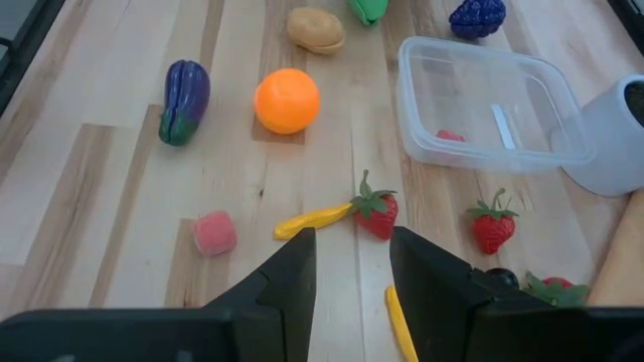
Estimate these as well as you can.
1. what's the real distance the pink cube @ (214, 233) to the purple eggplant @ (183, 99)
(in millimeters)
110
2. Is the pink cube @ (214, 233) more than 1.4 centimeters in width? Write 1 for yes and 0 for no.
1
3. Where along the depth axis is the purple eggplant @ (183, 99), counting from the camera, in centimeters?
25.0
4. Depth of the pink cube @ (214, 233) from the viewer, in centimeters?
21.5
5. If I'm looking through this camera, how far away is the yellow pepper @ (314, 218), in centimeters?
24.7
